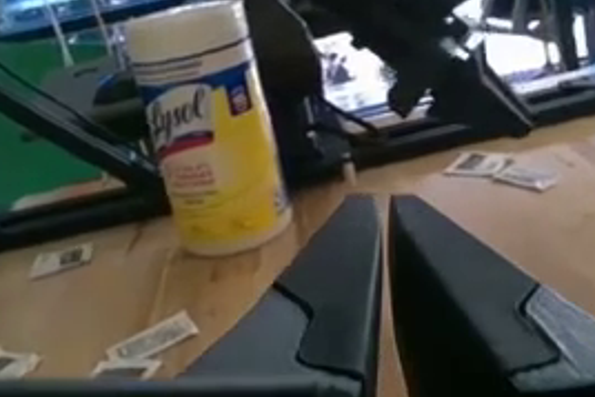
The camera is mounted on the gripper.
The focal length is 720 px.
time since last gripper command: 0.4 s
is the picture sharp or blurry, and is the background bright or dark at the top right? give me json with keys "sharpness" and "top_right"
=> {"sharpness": "blurry", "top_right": "bright"}
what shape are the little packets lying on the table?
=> they're small, flat rectangles.
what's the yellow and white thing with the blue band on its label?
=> it's a container of lysol wipes.
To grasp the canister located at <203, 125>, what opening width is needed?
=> ~4.0 inches
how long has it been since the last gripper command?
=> 0.4 seconds
